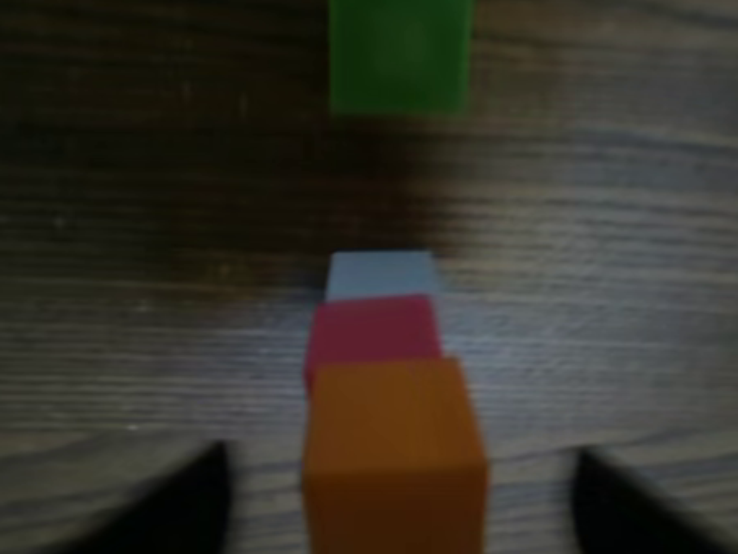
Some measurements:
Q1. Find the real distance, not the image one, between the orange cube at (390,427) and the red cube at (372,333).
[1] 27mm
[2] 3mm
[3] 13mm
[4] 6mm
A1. [1] 27mm

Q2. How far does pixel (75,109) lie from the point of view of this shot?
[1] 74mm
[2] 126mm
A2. [2] 126mm

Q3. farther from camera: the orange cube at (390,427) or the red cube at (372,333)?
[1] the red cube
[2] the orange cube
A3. [1] the red cube

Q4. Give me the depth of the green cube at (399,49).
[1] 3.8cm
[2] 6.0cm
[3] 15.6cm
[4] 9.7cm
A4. [4] 9.7cm

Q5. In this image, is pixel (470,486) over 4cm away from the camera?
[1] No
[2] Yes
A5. [2] Yes

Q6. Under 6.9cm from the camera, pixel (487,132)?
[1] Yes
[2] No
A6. [2] No

